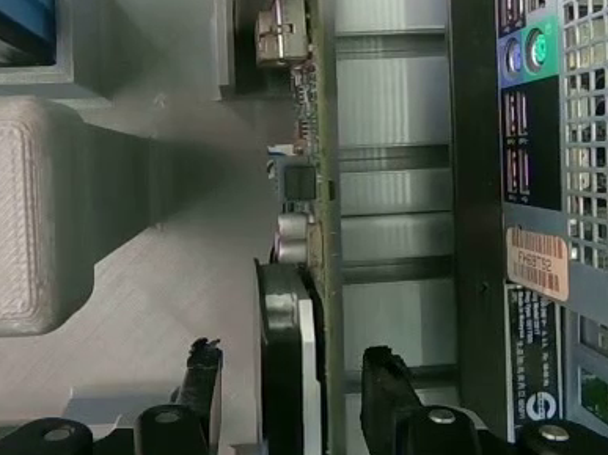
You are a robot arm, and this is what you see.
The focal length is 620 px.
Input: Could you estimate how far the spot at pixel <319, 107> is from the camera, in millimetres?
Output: The depth is 132 millimetres.
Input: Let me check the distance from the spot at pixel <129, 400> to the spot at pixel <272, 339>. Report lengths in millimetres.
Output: The distance is about 93 millimetres.
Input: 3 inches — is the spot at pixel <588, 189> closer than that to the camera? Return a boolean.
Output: false
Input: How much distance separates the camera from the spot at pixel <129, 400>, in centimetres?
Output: Roughly 21 centimetres from the viewpoint.
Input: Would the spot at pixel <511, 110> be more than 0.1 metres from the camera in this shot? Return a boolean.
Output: true
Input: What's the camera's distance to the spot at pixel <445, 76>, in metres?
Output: Roughly 0.22 metres from the viewpoint.
